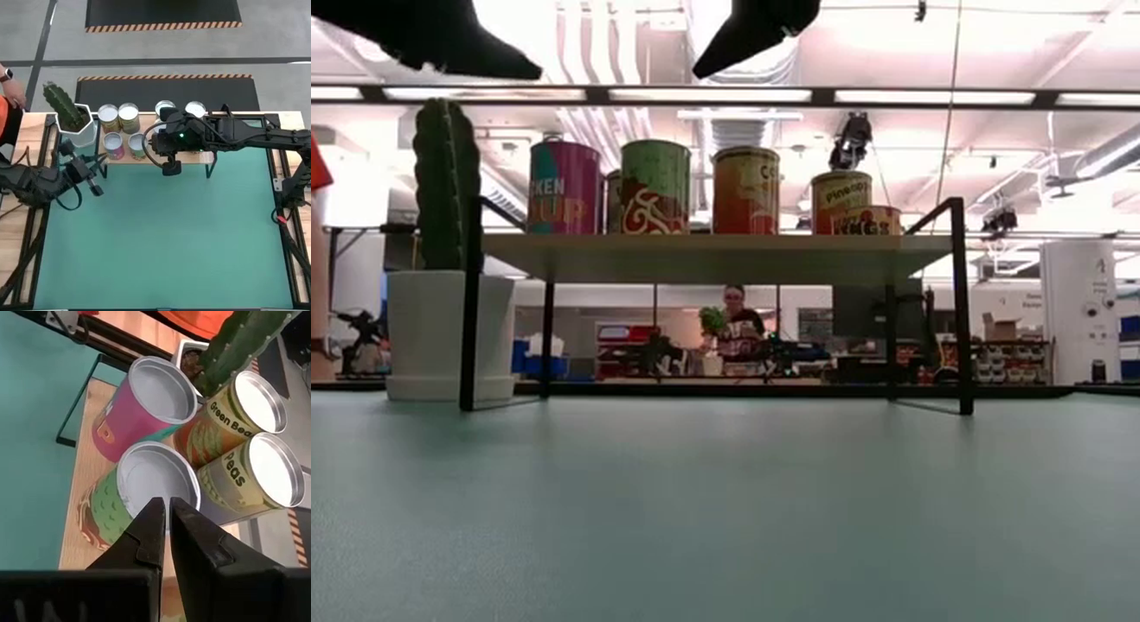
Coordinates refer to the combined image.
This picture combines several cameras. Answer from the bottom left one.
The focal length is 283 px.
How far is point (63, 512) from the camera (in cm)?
37.8
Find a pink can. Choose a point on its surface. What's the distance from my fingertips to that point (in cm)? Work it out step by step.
Where the fingertips would meet: at (172, 512), depth ≈ 10.9 cm
Pink can: at (133, 409), depth ≈ 21.4 cm
Forward = object depth - fingertip depth = 21.4 - 10.9 = 10.5 cm
Right of the fingertips ≈ -1.9 cm
Down from the fingertips ≈ -6.0 cm
Total distance = sqrt(forward^2 + right^2 + down^2) = sqrt(10.5^2 + (-1.9)^2 + (-6.0)^2) = 12.2 cm
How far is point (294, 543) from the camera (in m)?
1.899
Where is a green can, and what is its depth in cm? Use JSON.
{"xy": [129, 498], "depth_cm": 17.3}
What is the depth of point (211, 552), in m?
0.066
